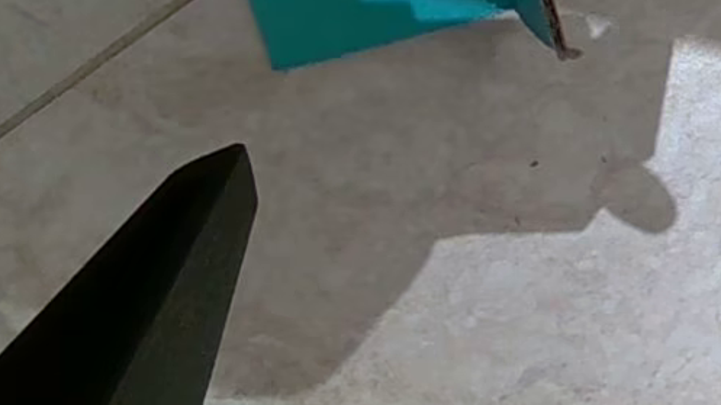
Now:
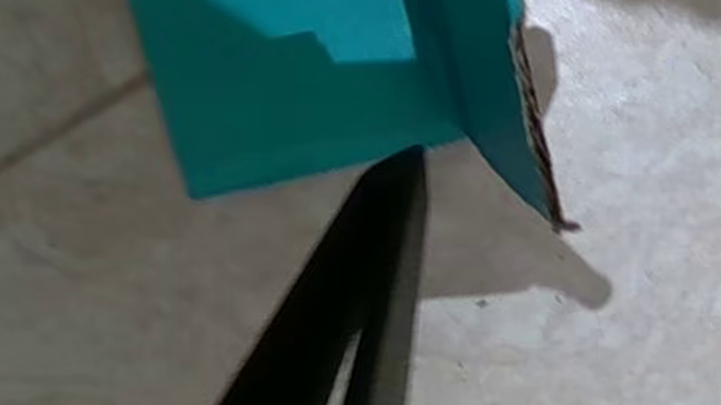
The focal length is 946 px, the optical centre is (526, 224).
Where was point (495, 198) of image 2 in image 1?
[539, 64]
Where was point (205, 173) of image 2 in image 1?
[284, 47]
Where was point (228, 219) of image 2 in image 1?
[308, 90]
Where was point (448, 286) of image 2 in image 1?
[503, 148]
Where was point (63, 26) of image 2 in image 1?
out of view
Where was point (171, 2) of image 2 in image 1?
out of view
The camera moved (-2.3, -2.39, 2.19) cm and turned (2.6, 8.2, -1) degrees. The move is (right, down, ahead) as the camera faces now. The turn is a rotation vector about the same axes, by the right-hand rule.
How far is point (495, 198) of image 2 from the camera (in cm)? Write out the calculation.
In image 1: (539, 64)
Lens distortion: small
Corrected for the turn = (539, 64) rotated by (-2.6, -8.2, 1) degrees = (406, 106)
Parallax in y = 106 − 198 = -92 px
Pixels from centre = 106 − 224 = -118 px
Depth = (focal length × move down − pixels from centre × move ahead) / parallax = (946 × (-2.39) − (-118) × 2.19) / (-92) = (-2260.94 − (-258.42)) / (-92) = -2002.52 / (-92) = 21.8 cm
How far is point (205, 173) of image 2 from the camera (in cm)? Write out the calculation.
In image 1: (284, 47)
Lens distortion: small
Corrected for the turn = (284, 47) rotated by (-2.6, -8.2, 1) degrees = (139, 78)
Parallax in y = 78 − 173 = -95 px
Pixels from centre = 78 − 224 = -146 px
Depth = (focal length × move down − pixels from centre × move ahead) / parallax = (946 × (-2.39) − (-146) × 2.19) / (-95) = (-2260.94 − (-319.74)) / (-95) = -1941.2 / (-95) = 20.4 cm
